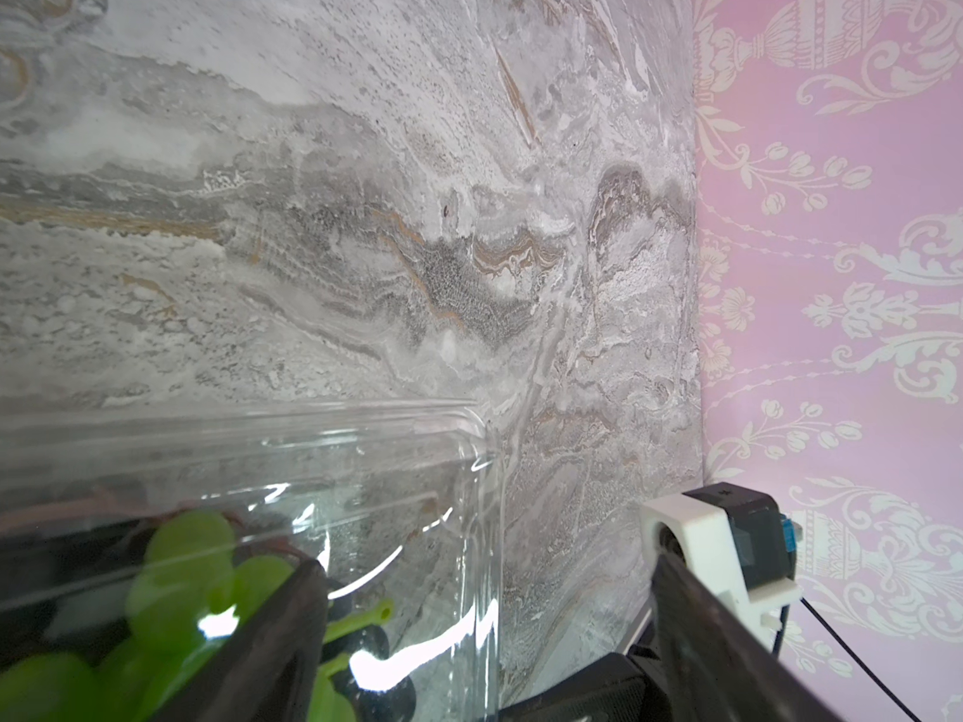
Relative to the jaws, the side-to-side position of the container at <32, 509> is 12 cm left.
